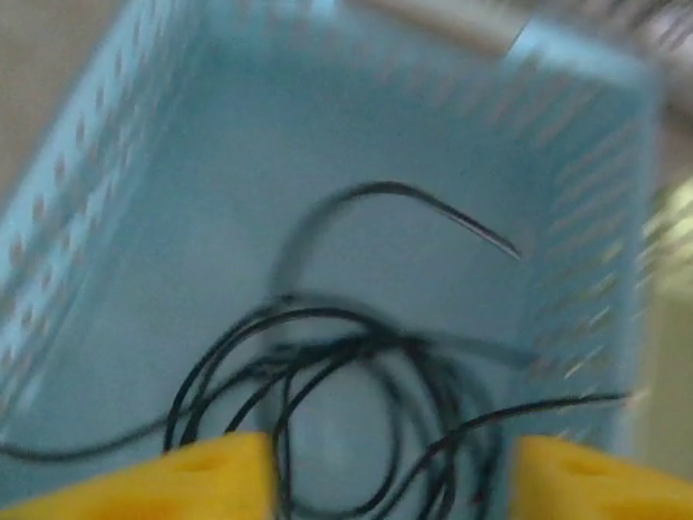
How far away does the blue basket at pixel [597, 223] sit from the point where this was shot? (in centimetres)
Roughly 25 cm from the viewpoint.
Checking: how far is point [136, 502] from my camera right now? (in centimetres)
It's 7 cm away.
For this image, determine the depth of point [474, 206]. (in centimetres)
Point [474, 206] sits about 31 cm away.
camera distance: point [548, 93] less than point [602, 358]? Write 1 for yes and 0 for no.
0
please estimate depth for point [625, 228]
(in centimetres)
23 cm, roughly.
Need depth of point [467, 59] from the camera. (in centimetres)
27 cm or so.
